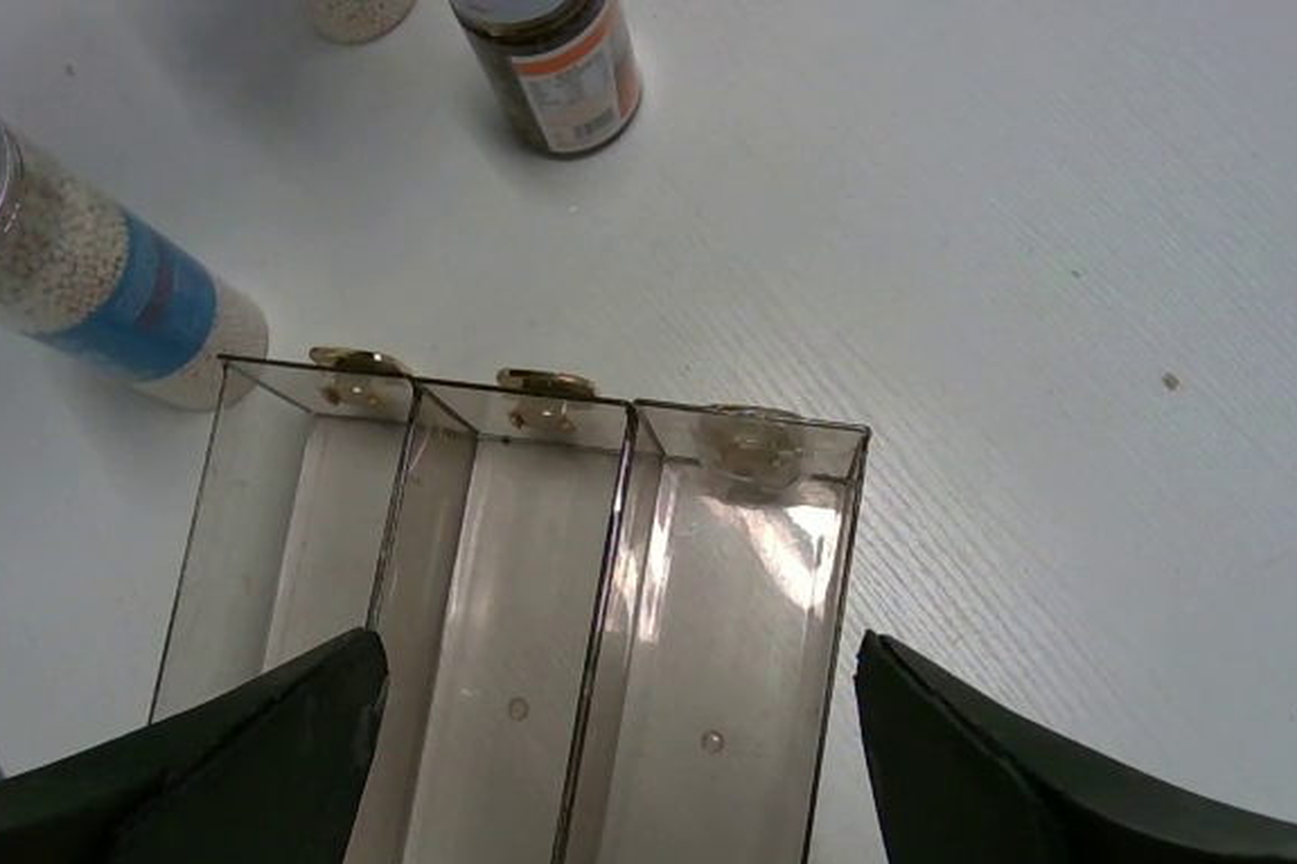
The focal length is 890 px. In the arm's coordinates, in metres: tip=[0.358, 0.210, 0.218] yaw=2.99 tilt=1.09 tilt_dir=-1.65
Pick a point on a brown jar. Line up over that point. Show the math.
Brown jar: at (558, 68)
Going straight down, the gripper lands at: (709, 696)
Gap right in the picture ≈ -0.050 m
Gap up in the picture ≈ 0.230 m
Picture right, in the arm's axes = (cos(yaw), sin(yaw)) = (cos(2.99), sin(2.99)) = (-0.989, 0.151)
Picture up, in the arm's axes = (-sin(yaw), cos(yaw)) = (-0.151, -0.989)
Move = gap right × picture right + gap up × picture up = -0.050 × (-0.989, 0.151) + 0.230 × (-0.151, -0.989) = (0.015, -0.235) m
New position = tip + move = (0.358, 0.210) + (0.015, -0.235) = (0.373, -0.025) m
Distance to move = √(0.015² + (-0.235)²) = 0.235 m
Already lined up (within 0.02 m)? 0.235 ≥ 0.02, so no
